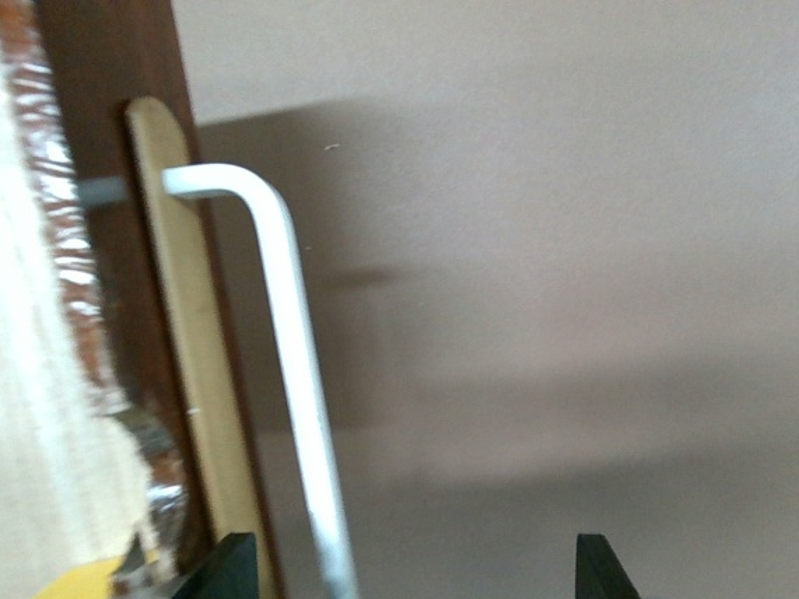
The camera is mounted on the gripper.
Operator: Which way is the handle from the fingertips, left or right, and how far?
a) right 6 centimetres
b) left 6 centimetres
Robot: b
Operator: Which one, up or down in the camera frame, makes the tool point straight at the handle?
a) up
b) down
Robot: a
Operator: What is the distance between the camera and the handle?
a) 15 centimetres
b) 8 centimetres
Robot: a
